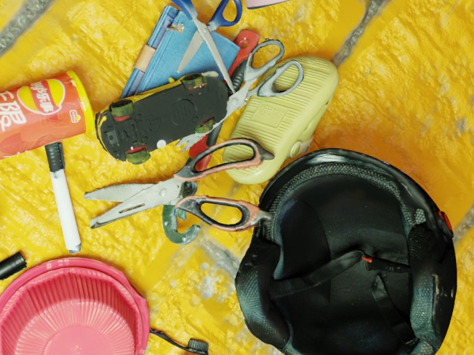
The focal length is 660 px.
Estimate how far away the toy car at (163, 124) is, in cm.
73.6
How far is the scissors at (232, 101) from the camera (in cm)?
77.3
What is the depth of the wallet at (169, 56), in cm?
76.9
